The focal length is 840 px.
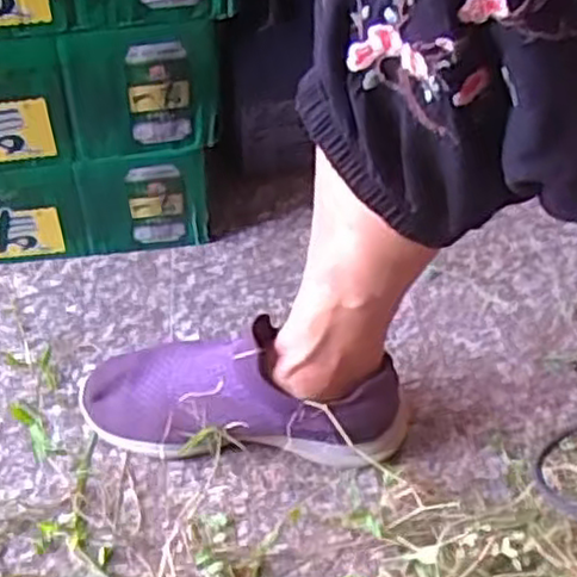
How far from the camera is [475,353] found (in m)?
0.725

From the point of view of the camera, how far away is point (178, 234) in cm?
79.0

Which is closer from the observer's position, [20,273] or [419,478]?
[419,478]

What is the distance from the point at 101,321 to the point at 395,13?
0.483 meters

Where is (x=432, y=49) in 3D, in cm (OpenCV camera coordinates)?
(5.3, -9.0, 32.6)

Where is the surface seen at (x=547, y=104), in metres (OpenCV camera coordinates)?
(0.094, -0.068, 0.325)

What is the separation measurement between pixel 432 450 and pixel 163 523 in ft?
0.701

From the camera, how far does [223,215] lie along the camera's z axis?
85.6cm

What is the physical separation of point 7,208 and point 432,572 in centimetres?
46.6

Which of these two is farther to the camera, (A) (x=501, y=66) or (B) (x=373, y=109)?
(B) (x=373, y=109)

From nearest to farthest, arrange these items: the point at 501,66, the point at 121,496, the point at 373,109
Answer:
1. the point at 501,66
2. the point at 373,109
3. the point at 121,496

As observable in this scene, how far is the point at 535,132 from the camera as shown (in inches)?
13.24

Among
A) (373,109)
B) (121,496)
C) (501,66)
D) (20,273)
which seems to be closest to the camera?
(501,66)

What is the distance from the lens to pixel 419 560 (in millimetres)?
555

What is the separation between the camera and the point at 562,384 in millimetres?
708

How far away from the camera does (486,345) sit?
732mm

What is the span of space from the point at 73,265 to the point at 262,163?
0.709 ft

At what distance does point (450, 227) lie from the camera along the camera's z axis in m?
0.434

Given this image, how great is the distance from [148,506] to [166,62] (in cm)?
34.2

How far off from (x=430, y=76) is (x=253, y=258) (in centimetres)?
47.1

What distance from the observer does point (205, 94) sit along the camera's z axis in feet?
2.253

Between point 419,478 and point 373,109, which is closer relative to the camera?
point 373,109

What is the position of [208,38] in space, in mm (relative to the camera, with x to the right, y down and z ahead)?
(-64, -193, 648)
